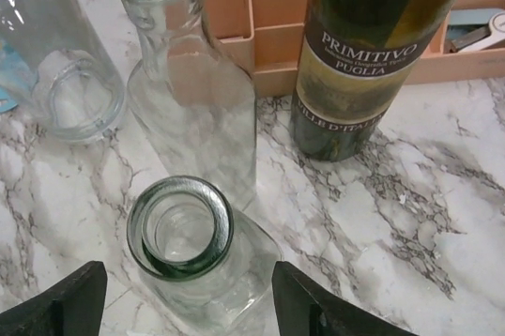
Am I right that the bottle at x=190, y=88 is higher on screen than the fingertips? Yes
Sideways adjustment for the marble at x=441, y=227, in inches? Right 8.2 in
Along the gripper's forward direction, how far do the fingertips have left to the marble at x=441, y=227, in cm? 13.6 cm
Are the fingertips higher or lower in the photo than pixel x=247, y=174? Lower
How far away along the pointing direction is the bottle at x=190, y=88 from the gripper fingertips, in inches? 2.9 in
